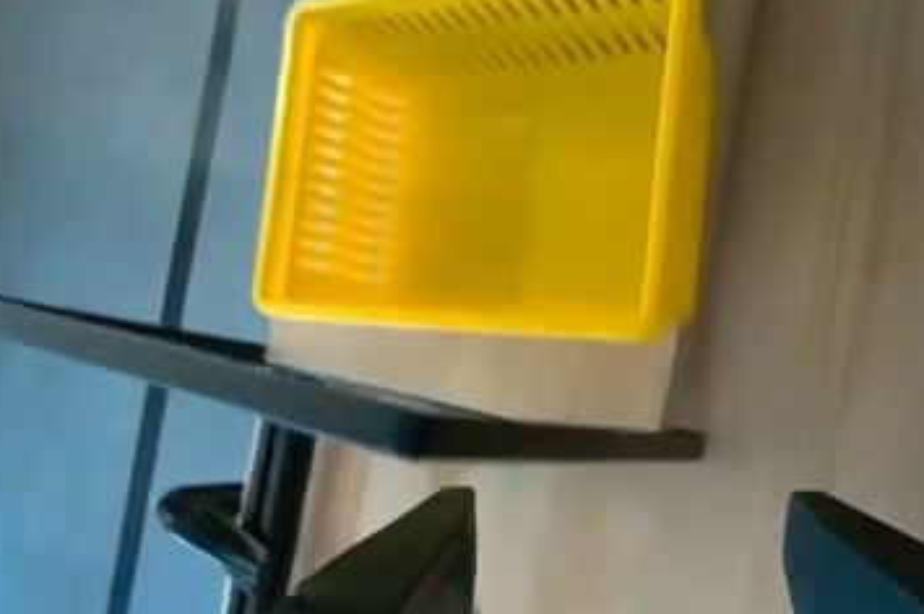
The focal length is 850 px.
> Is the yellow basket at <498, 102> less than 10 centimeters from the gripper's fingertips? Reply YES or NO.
NO
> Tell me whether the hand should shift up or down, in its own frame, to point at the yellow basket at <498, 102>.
up
